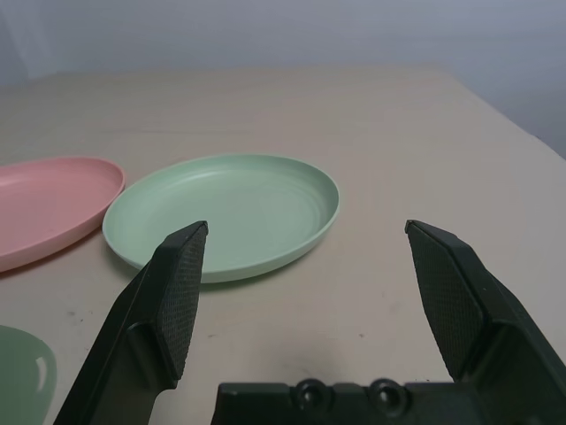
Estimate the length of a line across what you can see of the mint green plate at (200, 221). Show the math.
Real size ≈ 18.5 cm
Edge pixels: (103, 234), (338, 203)
Size in pixels = sqrt((338 - 103)^2 + (234 - 203)^2) = 237 px
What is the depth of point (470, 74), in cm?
76.0
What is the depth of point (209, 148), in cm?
45.2
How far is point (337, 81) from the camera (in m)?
0.687
